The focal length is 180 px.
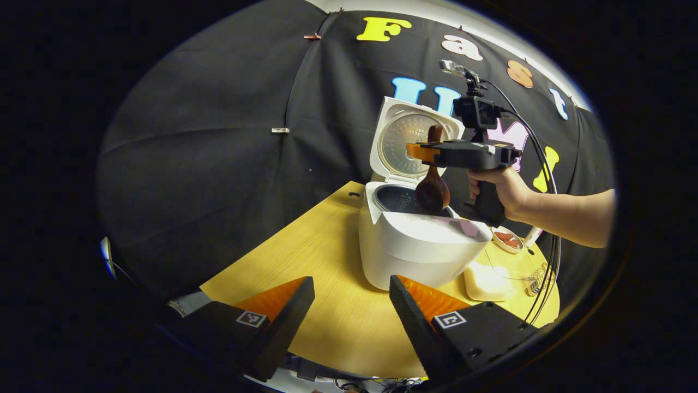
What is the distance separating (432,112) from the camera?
13.83 inches

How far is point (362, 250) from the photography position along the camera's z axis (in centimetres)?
34.7

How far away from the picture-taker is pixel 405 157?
0.453 meters

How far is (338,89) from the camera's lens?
699 mm

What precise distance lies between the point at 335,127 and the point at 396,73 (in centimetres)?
45.2

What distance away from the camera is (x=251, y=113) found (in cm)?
56.0

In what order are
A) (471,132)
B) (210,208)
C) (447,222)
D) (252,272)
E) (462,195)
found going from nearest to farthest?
(447,222) → (252,272) → (210,208) → (471,132) → (462,195)

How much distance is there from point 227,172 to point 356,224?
1.855ft

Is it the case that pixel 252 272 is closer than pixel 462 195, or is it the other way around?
pixel 252 272

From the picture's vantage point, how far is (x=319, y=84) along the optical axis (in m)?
0.699

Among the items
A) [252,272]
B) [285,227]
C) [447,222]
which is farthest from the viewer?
[285,227]

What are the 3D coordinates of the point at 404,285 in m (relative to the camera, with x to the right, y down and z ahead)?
(0.044, 0.077, 0.119)

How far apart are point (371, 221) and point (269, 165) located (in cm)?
70.1

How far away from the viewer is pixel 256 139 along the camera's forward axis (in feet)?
2.140

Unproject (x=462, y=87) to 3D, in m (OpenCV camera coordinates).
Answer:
(0.538, -0.620, 0.527)

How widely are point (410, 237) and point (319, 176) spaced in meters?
0.768

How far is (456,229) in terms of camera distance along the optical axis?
9.15 inches

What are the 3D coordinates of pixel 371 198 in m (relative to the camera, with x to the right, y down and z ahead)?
(0.047, -0.006, 0.389)

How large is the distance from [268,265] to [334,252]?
0.519ft

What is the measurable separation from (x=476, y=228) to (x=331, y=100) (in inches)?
33.72

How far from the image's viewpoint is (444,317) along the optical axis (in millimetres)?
63

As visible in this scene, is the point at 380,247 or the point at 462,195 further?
the point at 462,195

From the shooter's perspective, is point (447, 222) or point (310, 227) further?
point (310, 227)
